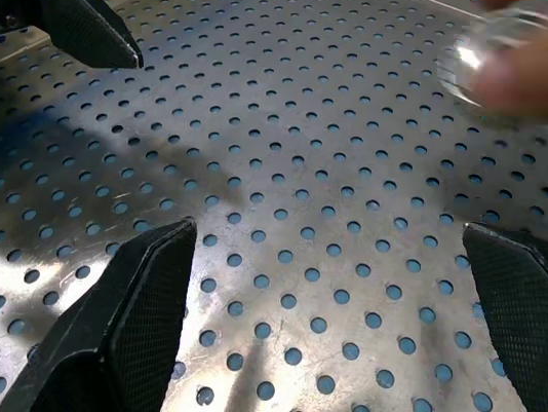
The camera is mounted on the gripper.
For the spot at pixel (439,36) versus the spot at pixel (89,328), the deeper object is the spot at pixel (439,36).
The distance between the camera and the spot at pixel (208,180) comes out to 7.8 inches.
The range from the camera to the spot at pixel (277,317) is 6.2 inches.
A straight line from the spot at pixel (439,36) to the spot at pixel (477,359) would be 8.2 inches long.
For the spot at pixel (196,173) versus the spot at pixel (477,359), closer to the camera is the spot at pixel (477,359).
